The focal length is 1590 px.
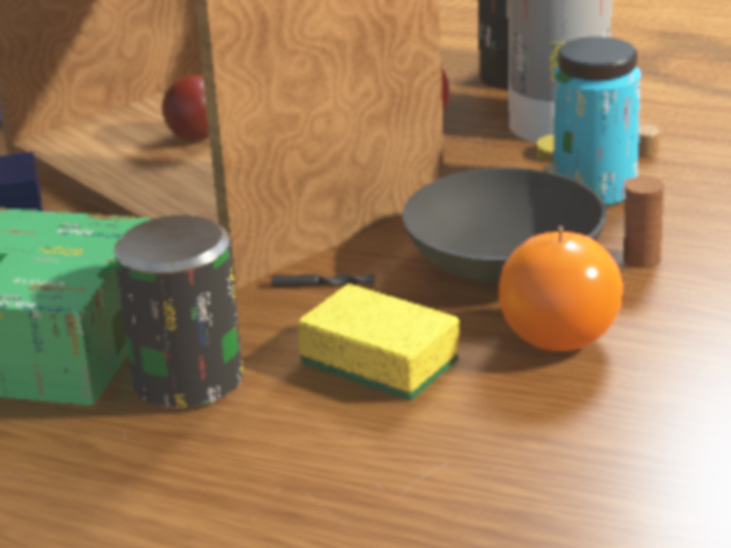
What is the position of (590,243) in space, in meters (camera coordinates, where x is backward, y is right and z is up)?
(-1.066, 0.151, 0.020)

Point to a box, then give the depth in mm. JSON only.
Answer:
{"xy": [13, 308], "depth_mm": 1033}

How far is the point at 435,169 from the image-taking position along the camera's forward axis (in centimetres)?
128.1

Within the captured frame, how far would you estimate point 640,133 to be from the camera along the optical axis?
4.388 ft

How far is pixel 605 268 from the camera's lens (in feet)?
3.456

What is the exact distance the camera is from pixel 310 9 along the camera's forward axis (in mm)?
1138

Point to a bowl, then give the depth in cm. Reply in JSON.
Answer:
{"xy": [497, 216], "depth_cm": 124.2}

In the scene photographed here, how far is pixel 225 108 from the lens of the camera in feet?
3.669

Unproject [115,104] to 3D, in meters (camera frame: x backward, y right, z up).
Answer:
(-1.458, -0.229, 0.155)

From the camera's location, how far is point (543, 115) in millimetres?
1368

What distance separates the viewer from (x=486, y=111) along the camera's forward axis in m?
1.449

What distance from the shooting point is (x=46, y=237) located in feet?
3.665

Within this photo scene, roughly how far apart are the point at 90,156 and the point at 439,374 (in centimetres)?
45.0

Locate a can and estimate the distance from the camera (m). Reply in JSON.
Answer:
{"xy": [179, 312], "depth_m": 1.007}
